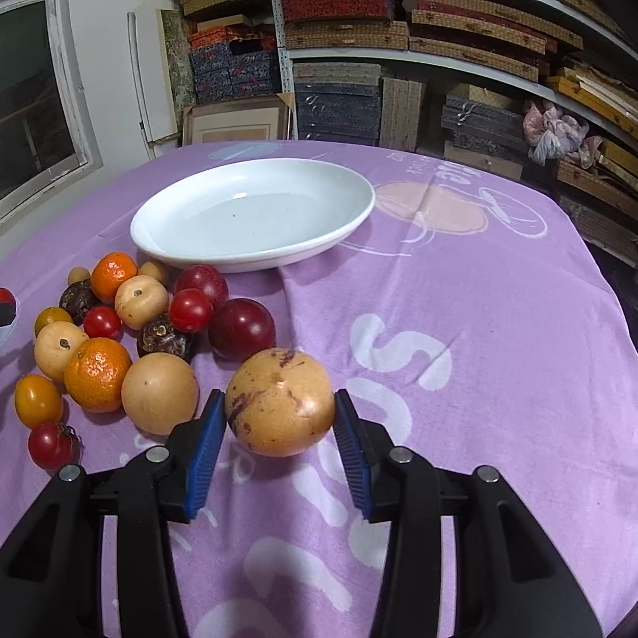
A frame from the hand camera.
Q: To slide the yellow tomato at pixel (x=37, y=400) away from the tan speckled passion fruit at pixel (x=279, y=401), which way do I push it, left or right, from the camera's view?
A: Left.
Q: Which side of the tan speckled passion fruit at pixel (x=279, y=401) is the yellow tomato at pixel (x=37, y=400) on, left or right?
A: Left.
